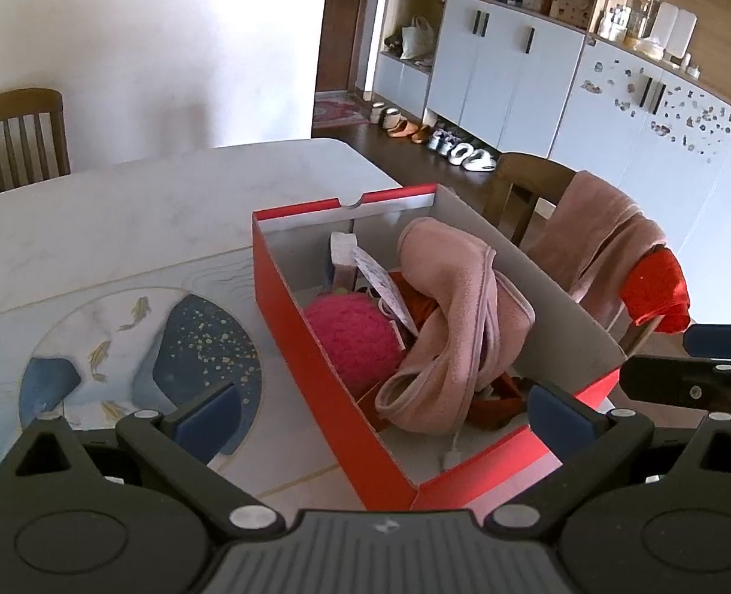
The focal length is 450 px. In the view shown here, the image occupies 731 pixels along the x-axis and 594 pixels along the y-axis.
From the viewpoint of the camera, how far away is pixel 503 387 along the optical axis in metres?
0.336

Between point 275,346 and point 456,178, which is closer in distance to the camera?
point 275,346

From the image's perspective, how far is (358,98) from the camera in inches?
121.84

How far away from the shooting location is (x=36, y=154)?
3.175 ft

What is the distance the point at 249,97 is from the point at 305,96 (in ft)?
0.665

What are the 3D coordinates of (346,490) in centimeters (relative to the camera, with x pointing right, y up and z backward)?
(-1.5, -14.5, -31.5)

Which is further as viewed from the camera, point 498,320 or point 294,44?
point 294,44

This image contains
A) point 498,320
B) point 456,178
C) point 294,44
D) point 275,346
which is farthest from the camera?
point 456,178

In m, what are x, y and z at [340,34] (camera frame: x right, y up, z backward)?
(-0.201, 1.895, -2.851)

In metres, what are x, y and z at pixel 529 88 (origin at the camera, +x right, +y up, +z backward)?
(0.809, 1.029, -1.948)

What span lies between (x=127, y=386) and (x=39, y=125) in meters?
1.043

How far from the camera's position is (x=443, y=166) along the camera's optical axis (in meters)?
2.466

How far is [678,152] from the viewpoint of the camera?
141.1 cm

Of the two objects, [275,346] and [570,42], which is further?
[570,42]

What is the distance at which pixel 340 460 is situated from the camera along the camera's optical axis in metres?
0.322

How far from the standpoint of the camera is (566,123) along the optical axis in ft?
6.030

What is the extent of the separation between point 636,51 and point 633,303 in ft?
4.975

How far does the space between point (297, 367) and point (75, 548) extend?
307mm

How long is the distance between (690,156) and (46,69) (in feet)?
7.335

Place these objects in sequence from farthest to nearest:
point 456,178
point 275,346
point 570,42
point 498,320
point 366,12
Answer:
point 366,12 → point 456,178 → point 570,42 → point 275,346 → point 498,320

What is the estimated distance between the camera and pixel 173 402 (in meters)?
0.349

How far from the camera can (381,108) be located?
9.048ft

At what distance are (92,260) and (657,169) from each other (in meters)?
1.924
